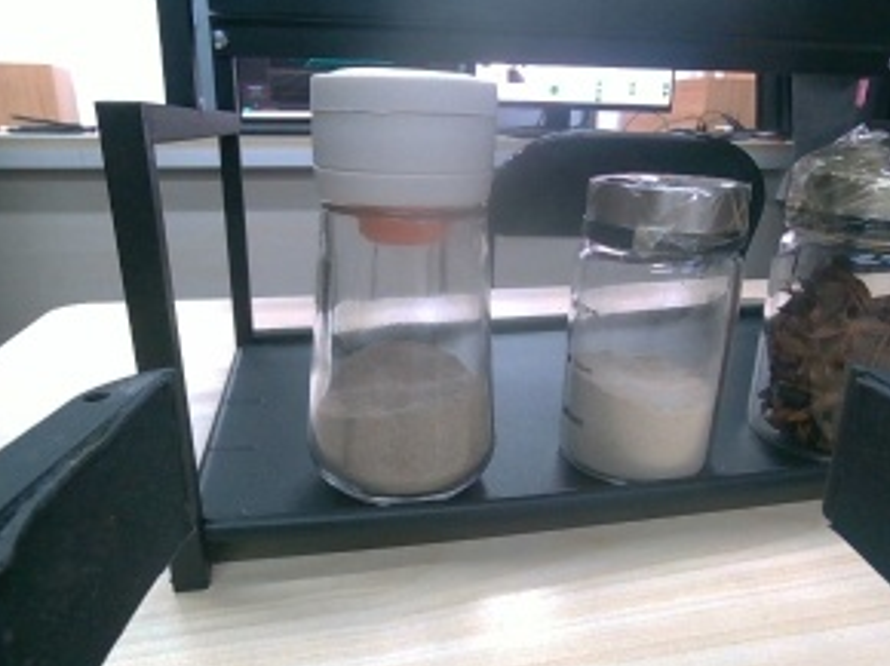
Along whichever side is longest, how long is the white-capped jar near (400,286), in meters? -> 0.155 m
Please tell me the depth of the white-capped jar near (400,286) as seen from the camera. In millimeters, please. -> 233 mm
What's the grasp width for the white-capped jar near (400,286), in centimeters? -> 6.5 cm
